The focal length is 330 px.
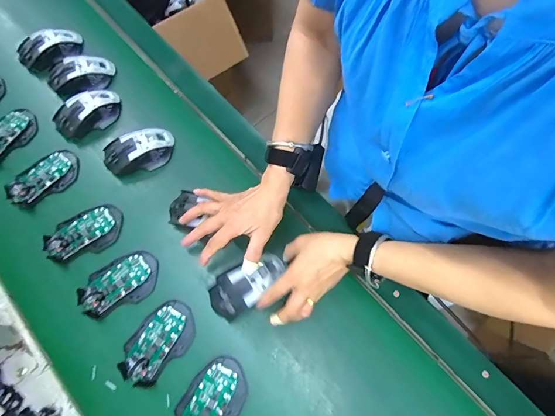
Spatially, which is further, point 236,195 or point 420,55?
point 236,195

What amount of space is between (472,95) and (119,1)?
35.56 inches

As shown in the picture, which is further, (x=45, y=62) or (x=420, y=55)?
(x=45, y=62)

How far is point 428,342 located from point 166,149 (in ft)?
1.667

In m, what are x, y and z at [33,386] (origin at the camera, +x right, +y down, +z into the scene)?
(-0.328, 0.240, 0.440)

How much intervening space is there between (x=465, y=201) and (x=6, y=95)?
774mm

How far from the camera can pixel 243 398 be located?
435 mm

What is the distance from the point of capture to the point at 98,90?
58.7 cm

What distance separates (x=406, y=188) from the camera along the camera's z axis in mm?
265

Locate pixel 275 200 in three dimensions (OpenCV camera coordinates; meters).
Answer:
(-0.003, -0.011, 0.435)

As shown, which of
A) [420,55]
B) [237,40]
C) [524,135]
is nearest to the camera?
[524,135]

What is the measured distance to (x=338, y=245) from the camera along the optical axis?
40.3 centimetres

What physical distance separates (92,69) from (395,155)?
0.590 meters

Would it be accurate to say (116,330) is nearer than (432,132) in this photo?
No

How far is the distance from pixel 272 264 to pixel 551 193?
36.1 centimetres

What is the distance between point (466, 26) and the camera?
17.2cm

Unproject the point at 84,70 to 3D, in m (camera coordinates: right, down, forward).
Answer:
(-0.346, -0.246, 0.587)

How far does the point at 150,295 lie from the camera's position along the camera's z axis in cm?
48.3

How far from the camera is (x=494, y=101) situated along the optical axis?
0.578ft

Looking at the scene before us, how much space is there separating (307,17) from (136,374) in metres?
0.494

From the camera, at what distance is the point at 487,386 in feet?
1.468

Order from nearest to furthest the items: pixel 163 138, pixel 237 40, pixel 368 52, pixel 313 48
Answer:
1. pixel 368 52
2. pixel 313 48
3. pixel 163 138
4. pixel 237 40

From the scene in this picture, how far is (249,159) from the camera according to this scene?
563 mm
